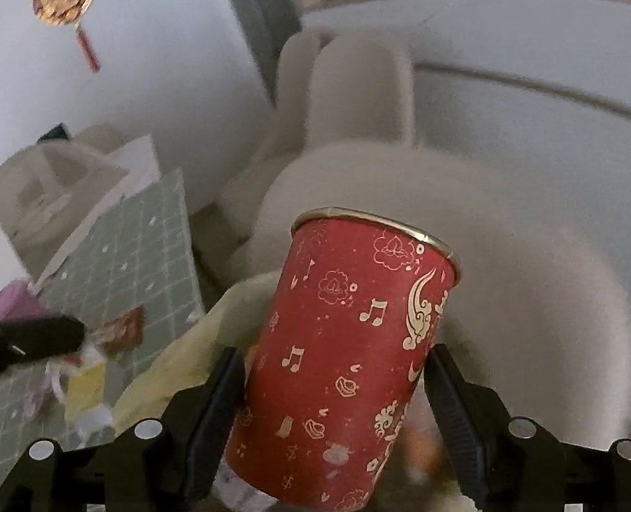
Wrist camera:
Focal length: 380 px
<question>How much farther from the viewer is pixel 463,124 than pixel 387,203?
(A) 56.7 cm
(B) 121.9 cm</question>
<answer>A</answer>
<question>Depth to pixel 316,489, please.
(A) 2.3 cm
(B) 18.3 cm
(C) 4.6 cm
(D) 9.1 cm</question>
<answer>D</answer>
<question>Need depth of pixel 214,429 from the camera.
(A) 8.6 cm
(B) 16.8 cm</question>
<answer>A</answer>
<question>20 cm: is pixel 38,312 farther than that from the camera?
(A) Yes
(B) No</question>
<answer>A</answer>
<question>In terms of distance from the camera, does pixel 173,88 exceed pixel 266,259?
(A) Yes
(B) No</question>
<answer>A</answer>
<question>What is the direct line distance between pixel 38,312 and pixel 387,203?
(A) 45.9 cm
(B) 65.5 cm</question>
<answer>A</answer>
